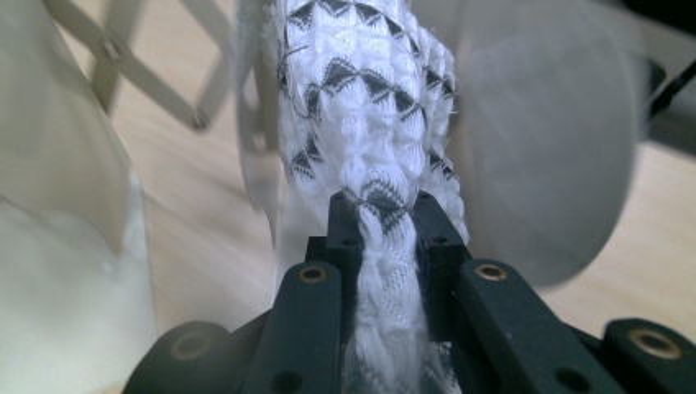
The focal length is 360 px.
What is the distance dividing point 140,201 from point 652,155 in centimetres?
42.0

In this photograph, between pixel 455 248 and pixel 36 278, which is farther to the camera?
pixel 36 278

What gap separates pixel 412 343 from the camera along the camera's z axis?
70 millimetres

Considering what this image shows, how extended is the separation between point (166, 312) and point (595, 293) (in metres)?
0.26

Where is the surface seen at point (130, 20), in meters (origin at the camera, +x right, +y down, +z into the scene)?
(-0.104, -0.085, 0.170)

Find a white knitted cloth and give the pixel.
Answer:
(370, 99)

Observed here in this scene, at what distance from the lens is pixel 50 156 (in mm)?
139

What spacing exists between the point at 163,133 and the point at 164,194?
0.06 metres

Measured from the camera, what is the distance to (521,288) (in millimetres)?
66

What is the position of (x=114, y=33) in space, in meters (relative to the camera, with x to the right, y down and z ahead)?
(-0.114, -0.080, 0.173)

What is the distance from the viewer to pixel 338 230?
0.269 ft

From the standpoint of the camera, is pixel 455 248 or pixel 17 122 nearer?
pixel 455 248

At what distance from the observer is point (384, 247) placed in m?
0.08

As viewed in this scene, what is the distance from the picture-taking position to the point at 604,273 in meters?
0.24

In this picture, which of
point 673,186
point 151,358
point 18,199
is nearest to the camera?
point 151,358

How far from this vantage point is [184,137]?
28.0cm

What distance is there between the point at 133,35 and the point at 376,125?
0.509 ft

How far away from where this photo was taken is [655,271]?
241 millimetres
